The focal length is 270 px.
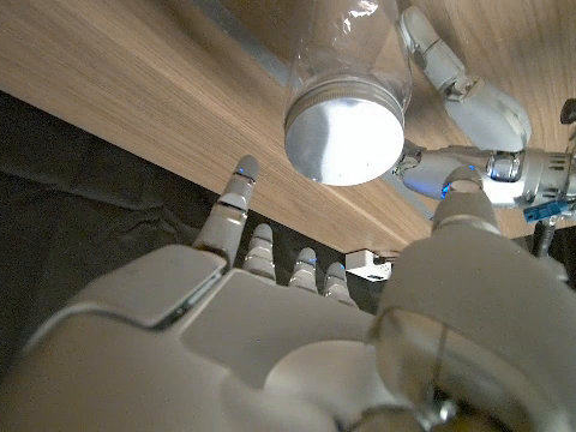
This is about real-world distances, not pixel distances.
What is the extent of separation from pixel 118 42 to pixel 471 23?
0.32 m

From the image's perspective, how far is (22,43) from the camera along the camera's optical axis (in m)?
0.28

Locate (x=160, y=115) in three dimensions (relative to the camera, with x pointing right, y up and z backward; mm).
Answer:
(-146, 108, -339)

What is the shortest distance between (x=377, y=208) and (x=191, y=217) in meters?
0.33

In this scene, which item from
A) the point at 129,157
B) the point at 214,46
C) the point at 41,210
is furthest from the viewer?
the point at 129,157

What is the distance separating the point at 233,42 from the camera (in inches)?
10.54

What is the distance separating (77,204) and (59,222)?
0.03m

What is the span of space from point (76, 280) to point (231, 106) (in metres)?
0.25

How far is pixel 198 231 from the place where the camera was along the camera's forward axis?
0.43 meters

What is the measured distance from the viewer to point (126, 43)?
0.882ft

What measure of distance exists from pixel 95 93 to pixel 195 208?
175 mm

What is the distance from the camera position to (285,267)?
54.1 centimetres

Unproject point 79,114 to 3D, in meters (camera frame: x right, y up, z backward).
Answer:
(-0.238, 0.108, -0.349)

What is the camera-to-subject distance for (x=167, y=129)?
1.171ft

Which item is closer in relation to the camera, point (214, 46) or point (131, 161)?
point (214, 46)

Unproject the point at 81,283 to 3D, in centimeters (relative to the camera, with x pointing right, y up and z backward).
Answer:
(-22.8, -7.1, -33.1)

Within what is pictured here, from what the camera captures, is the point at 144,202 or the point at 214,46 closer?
the point at 214,46

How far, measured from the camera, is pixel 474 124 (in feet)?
0.65

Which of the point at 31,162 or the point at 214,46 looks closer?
the point at 214,46

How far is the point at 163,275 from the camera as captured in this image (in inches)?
2.66

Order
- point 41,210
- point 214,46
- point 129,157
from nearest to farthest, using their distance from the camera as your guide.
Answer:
point 214,46 → point 41,210 → point 129,157

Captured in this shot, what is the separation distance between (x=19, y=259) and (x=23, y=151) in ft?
0.36

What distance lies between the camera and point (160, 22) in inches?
9.93
